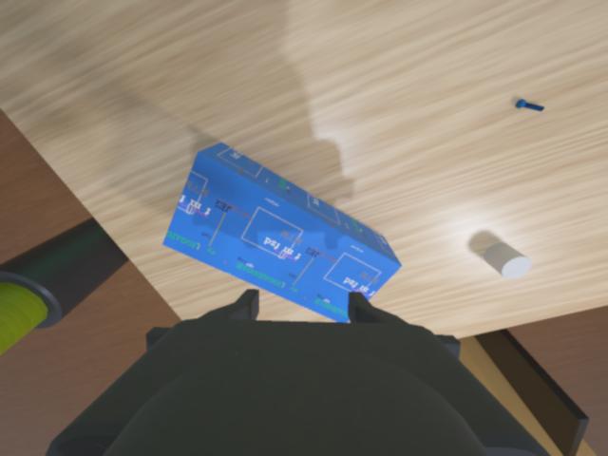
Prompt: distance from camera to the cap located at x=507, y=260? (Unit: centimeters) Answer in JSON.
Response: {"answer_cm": 23.7}

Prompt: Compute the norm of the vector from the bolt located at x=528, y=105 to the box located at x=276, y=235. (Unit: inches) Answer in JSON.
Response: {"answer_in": 9.2}

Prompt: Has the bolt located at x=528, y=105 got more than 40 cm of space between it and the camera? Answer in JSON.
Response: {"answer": false}

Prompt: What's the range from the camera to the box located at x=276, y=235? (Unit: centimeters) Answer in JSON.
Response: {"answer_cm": 19.1}

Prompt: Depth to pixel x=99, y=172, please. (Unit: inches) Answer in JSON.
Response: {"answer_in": 8.7}

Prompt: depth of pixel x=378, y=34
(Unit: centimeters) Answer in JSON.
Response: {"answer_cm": 17.5}

